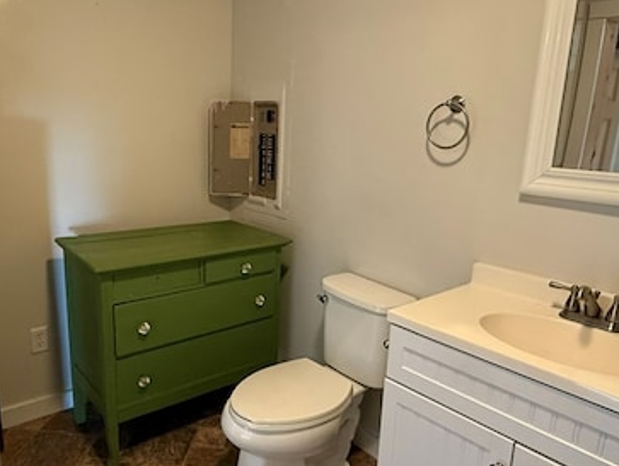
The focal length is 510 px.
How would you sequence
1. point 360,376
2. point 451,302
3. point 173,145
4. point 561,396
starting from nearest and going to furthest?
point 561,396
point 451,302
point 360,376
point 173,145

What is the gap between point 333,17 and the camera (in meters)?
2.07

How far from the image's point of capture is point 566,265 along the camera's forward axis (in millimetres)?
1545

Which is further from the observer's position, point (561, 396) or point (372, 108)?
point (372, 108)

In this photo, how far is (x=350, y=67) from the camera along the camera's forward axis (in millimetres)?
2035

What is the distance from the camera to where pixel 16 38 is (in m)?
1.90

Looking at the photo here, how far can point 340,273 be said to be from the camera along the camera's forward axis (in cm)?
216

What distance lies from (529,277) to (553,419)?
0.56m

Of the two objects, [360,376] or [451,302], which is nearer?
[451,302]

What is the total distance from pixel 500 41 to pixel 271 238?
3.90 ft

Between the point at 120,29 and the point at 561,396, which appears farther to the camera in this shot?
the point at 120,29

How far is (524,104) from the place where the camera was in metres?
1.58

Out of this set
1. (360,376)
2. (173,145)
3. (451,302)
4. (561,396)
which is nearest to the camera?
(561,396)

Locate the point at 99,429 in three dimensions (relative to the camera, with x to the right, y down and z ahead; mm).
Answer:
(-941, 875, 2178)

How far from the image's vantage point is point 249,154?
255 centimetres

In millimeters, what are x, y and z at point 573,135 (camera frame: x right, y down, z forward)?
(744, -276, 1508)

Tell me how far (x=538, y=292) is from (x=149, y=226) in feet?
5.62

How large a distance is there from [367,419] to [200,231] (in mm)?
1133

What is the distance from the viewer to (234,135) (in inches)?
99.5

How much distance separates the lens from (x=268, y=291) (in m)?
2.26

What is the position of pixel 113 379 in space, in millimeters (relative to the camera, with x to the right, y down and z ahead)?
(-736, 547, 1826)

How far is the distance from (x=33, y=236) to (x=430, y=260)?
163 cm

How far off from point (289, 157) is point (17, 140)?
1155 mm
